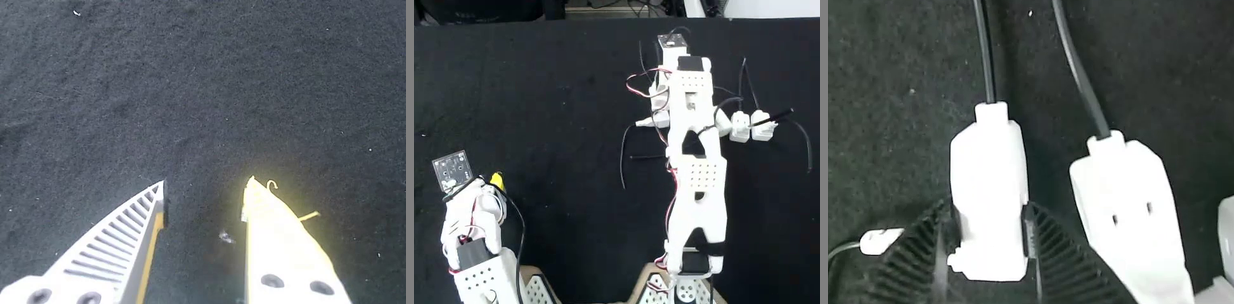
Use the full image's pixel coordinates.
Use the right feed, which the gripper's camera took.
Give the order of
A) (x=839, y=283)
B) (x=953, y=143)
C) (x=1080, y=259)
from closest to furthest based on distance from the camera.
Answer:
(x=1080, y=259)
(x=953, y=143)
(x=839, y=283)

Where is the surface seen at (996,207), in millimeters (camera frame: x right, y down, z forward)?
(-11, 18, 117)

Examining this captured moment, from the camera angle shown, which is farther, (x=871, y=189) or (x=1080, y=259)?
(x=871, y=189)

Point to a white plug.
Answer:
[989,161]

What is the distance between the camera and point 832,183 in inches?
5.40

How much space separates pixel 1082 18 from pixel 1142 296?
0.091 meters

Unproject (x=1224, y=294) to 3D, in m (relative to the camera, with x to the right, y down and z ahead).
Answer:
(0.074, 0.055, 0.141)

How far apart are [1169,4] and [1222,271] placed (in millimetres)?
106

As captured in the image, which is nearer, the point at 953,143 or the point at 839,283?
the point at 953,143

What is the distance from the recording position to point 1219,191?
0.459 ft

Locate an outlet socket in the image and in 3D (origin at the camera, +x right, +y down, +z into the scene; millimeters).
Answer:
[1132,208], at (32, 18, 116)

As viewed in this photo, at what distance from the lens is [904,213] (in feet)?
0.463

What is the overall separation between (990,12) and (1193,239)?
0.114 metres

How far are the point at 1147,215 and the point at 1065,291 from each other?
42 millimetres

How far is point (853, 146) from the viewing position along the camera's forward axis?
133mm

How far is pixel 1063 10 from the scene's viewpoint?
11.9cm

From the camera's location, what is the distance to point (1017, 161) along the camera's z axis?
0.119 meters

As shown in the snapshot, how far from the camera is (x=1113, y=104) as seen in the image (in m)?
0.128

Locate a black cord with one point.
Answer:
(983, 40)

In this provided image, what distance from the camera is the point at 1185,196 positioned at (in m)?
0.140
